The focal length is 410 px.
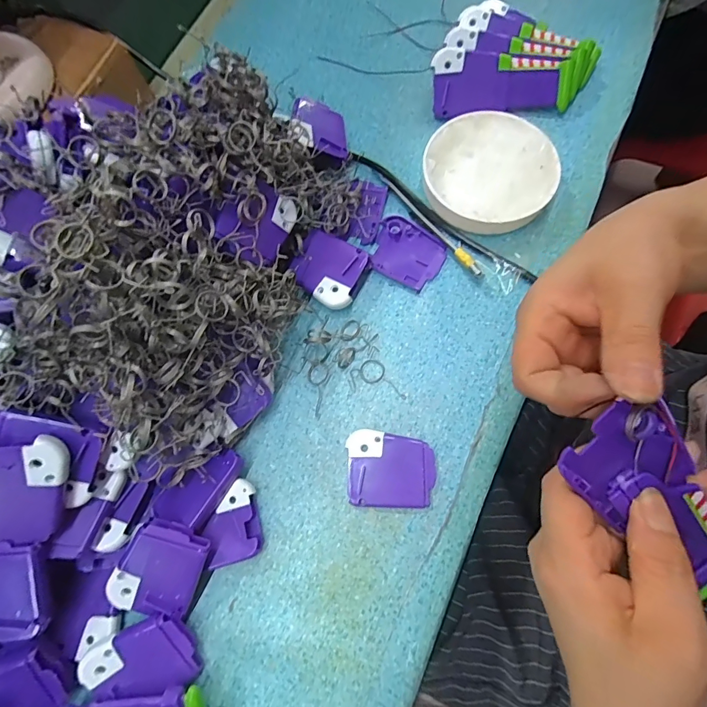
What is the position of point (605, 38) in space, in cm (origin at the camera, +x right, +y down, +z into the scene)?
(24.1, -30.2, 39.6)

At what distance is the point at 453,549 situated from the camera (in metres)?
0.282

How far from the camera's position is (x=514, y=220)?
32.0 cm

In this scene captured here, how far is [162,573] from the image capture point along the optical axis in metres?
0.264

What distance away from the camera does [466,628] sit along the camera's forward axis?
12.94 inches

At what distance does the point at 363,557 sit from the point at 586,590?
0.149 meters

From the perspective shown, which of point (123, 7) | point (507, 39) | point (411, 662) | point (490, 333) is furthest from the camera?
point (123, 7)

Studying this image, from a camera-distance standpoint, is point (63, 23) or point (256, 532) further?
point (63, 23)

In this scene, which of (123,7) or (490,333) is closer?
(490,333)

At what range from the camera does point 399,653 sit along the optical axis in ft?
0.872

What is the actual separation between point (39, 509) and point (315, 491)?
16.7 cm

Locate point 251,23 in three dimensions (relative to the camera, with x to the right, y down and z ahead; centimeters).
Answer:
(-10.5, -33.8, 42.4)

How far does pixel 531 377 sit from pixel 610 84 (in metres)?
0.349

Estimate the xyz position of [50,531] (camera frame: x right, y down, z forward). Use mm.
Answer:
(-179, 105, 245)

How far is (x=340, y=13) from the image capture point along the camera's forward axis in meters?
0.423

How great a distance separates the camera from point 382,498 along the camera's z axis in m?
0.289

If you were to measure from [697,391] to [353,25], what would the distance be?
0.446 metres

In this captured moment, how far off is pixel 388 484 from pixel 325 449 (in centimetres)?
5.2

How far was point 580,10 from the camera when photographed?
40.9 cm

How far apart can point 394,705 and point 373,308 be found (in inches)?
10.54

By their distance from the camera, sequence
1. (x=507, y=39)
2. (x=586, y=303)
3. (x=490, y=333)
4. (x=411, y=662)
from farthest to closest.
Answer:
(x=507, y=39), (x=490, y=333), (x=411, y=662), (x=586, y=303)

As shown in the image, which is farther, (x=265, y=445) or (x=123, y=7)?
(x=123, y=7)

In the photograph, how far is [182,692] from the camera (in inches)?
9.84
